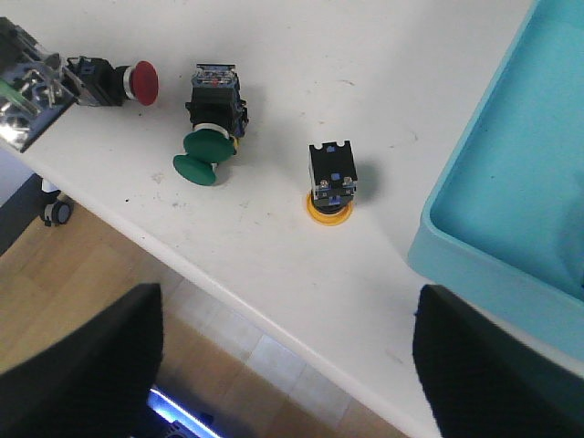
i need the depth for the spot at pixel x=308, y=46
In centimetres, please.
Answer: 44.2 centimetres from the camera.
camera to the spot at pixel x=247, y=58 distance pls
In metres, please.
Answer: Estimated at 0.438 metres.
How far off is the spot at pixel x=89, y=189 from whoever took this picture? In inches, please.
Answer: 15.3 inches, roughly.
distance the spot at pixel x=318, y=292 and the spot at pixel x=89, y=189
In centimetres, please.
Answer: I get 21.4 centimetres.
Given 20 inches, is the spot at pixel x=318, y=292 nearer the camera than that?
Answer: Yep
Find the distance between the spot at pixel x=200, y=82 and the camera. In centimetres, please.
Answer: It's 35.5 centimetres away.
